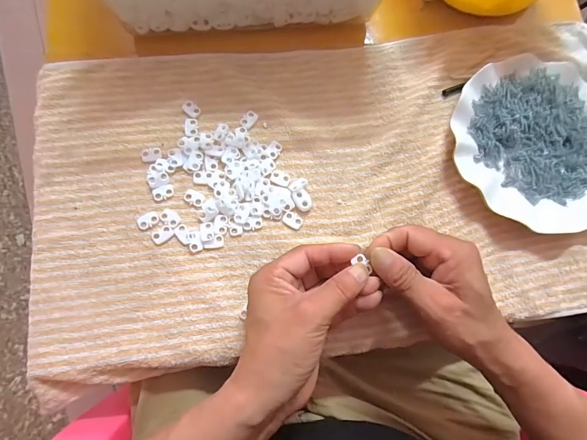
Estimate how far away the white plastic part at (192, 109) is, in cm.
33.9
